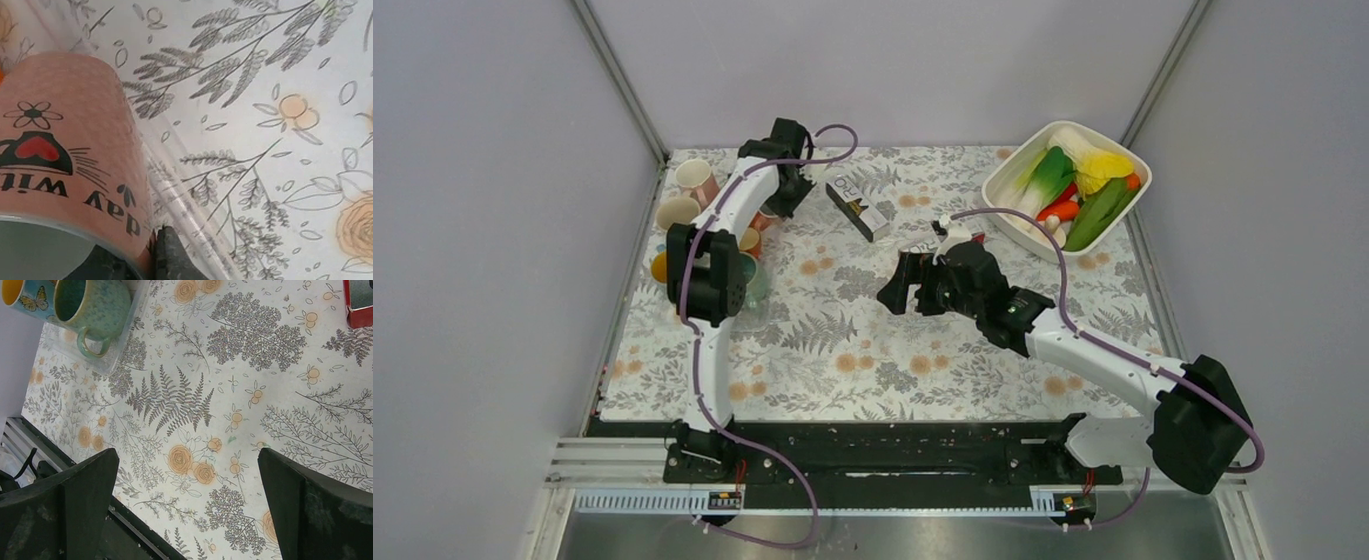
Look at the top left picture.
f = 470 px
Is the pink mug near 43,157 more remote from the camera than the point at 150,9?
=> nope
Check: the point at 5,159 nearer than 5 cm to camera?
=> nope
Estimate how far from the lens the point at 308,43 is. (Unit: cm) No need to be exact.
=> Somewhere near 19 cm.
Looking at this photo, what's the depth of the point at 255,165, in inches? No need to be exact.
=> Roughly 8 in from the viewpoint.
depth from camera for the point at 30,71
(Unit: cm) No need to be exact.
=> Somewhere near 16 cm.
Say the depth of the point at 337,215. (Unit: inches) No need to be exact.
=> The point at 337,215 sits about 9 in away.
